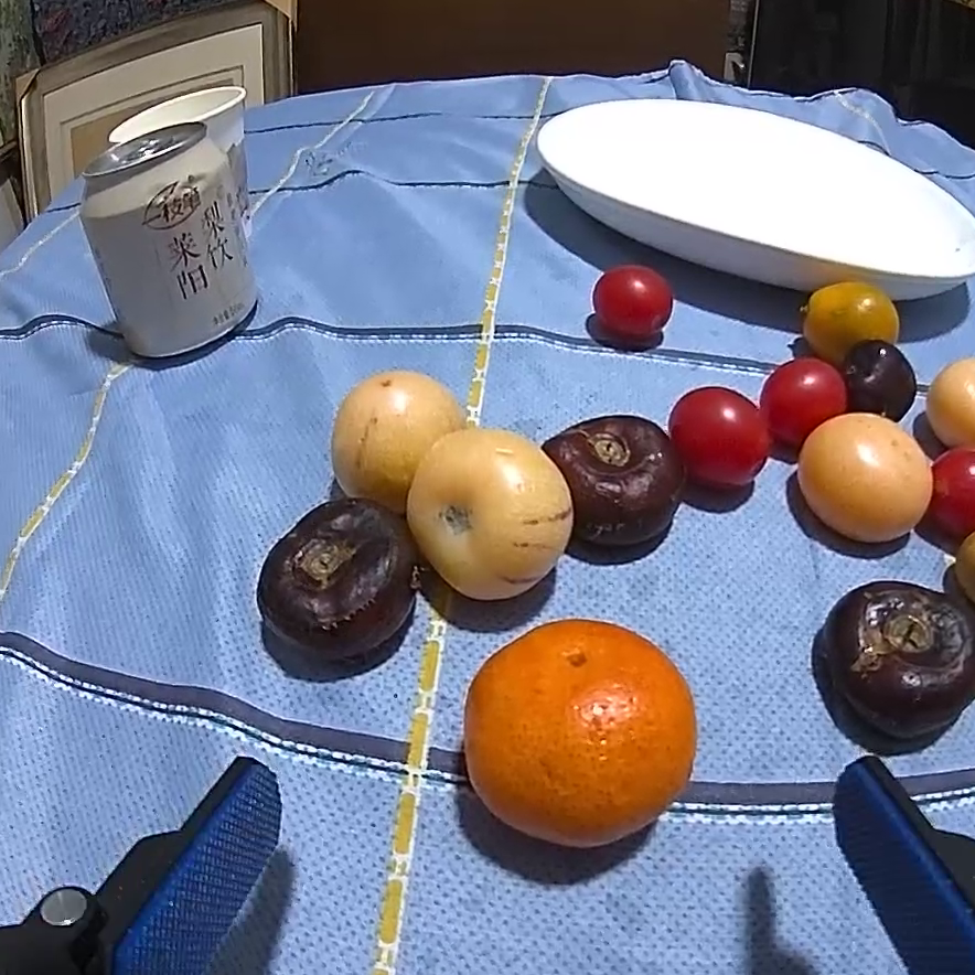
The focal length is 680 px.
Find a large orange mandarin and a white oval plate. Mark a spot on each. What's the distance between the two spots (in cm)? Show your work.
Large orange mandarin: at (579, 718), depth ≈ 11.8 cm
White oval plate: at (758, 195), depth ≈ 34.5 cm
Offset across the image ≈ 27.7 cm
Depth offset = 34.5 - 11.8 = 22.7 cm
Straight-line distance = √(offset across the image² + depth offset²) = √(27.7² + 22.7²) = 35.8 cm
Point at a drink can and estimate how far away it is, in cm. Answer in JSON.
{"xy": [163, 215], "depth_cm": 19.2}
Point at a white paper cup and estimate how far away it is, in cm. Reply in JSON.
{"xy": [218, 110], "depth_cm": 23.2}
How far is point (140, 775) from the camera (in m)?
0.14
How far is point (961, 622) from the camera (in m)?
0.15
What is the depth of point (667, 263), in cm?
28.7
